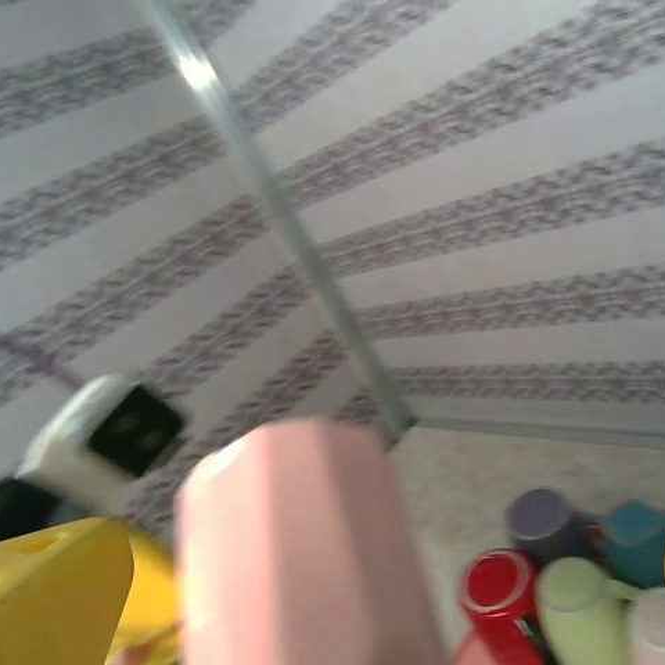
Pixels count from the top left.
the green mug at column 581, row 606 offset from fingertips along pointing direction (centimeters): 23.9
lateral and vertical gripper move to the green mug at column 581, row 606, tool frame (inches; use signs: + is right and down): +6.1, +12.7
